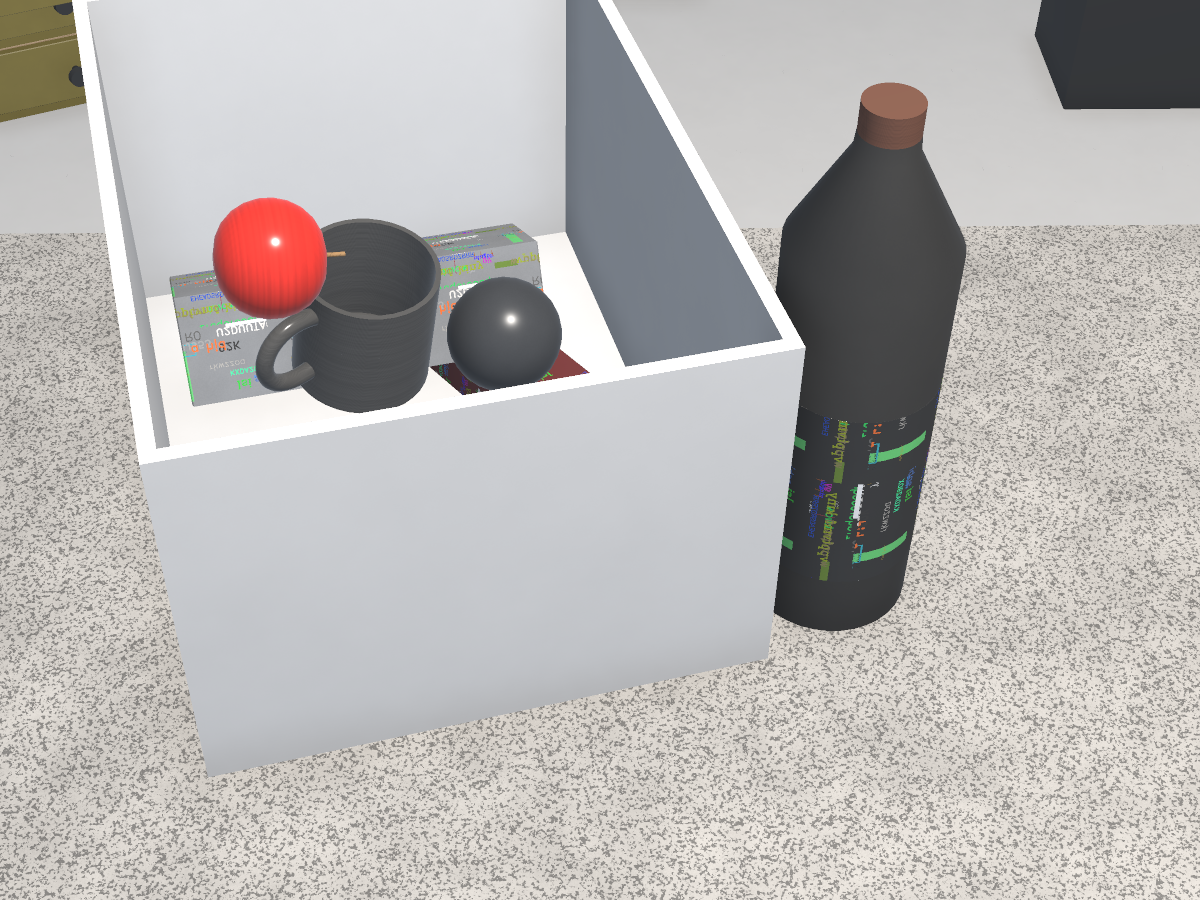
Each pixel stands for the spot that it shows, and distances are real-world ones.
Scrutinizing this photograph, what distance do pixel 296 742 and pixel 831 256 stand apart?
0.362m

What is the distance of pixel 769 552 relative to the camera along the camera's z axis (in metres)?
0.927

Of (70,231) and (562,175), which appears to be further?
(70,231)

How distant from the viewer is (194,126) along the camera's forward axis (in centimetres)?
112.0

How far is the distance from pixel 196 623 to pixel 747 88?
1.875m

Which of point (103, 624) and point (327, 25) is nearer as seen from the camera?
point (103, 624)

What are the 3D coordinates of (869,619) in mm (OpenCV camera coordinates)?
(148, 93, 1003)

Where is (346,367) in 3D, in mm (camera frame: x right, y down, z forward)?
(-139, -45, 1006)

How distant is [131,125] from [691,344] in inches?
14.93

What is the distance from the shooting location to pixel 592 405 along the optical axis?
2.699 feet

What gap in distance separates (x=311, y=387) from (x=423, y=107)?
0.226 metres

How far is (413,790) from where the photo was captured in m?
0.922

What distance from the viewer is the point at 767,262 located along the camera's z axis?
124.1 centimetres

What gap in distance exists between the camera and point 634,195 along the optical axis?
3.461 feet

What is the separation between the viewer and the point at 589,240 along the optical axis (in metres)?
1.188

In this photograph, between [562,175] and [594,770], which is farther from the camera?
[562,175]

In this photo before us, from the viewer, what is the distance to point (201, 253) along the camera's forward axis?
1.185m
